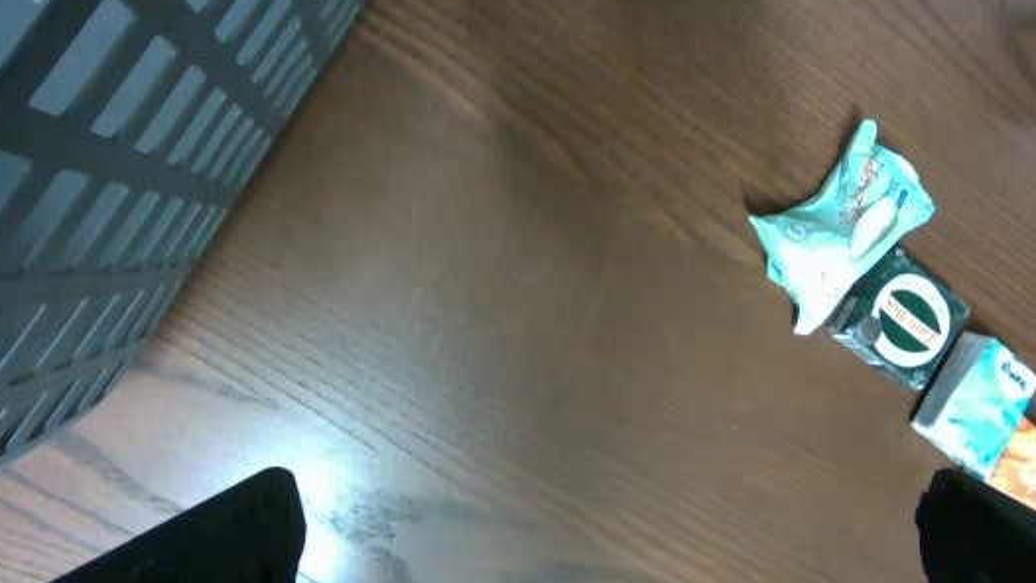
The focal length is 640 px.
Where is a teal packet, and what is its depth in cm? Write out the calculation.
Location: (834, 233)
Edges: (774, 281), (911, 163)
Span in the image = √((911 - 774)² + (281 - 163)²) = 181 px
True span ≈ 11.0 cm
Distance from the camera = focal length × true span / span in the image = 640 × 11.0 / 181 = 38.9 cm
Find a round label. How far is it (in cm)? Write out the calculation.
Location: (912, 312)
Edges: (910, 274), (910, 367)
Span in the image = 367 - 274 = 93 px
True span ≈ 5.5 cm
Distance from the camera = focal length × true span / span in the image = 640 × 5.5 / 93 = 37.8 cm
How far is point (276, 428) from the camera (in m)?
0.324
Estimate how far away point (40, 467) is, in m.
0.300
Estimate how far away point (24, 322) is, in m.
0.181
